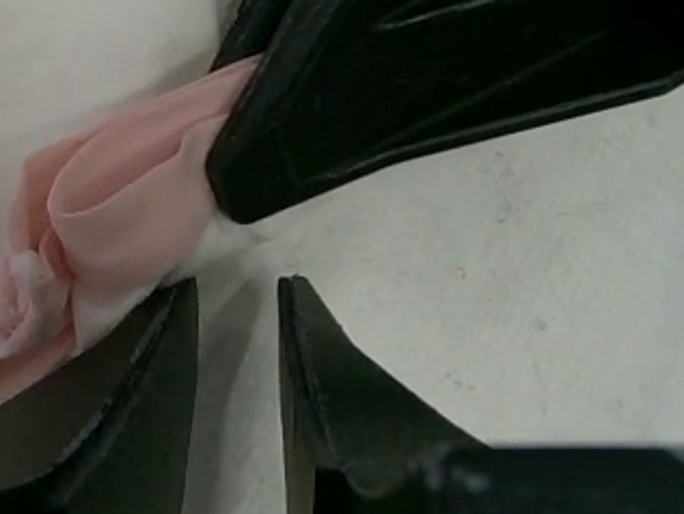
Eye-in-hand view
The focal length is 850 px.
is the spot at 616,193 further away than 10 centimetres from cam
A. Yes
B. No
A.
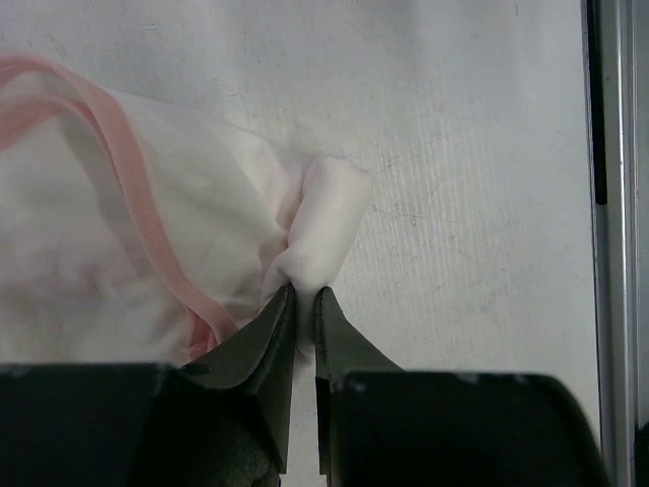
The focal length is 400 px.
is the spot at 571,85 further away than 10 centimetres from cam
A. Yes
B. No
A.
